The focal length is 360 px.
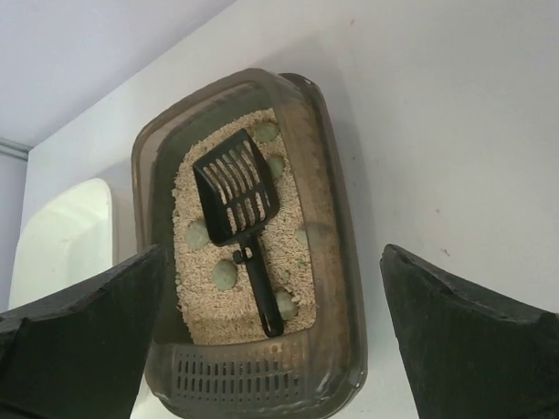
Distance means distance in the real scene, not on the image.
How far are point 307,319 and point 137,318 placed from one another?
27.7 centimetres

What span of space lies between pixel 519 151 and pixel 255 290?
28.3cm

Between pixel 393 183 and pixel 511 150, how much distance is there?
0.11 m

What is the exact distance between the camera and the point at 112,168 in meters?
0.65

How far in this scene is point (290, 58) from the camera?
0.48 meters

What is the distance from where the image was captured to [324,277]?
294mm

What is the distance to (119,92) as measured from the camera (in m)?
0.71

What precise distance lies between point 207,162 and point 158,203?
8.6 centimetres

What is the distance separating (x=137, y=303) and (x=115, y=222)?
41.3cm

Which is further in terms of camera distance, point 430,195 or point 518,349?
point 430,195

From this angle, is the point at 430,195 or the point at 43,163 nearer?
the point at 430,195

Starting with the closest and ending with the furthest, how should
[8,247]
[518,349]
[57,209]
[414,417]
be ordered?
1. [518,349]
2. [414,417]
3. [57,209]
4. [8,247]

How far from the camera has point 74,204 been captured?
0.60 m

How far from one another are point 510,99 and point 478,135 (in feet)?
0.14

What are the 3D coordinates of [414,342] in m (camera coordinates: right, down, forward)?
(0.042, 0.042, 0.112)

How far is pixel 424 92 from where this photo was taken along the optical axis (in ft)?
1.22

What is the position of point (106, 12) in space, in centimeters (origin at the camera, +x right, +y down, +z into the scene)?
(-27.7, -31.5, 56.4)

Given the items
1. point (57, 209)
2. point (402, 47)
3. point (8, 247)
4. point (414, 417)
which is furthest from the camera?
point (8, 247)

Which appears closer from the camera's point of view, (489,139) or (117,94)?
(489,139)

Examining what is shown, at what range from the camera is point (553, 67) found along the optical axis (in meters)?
0.32

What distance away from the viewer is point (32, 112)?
757 millimetres

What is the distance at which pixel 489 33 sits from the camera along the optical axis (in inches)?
13.82

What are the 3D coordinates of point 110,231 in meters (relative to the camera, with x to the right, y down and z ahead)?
(-0.224, 0.029, 0.471)
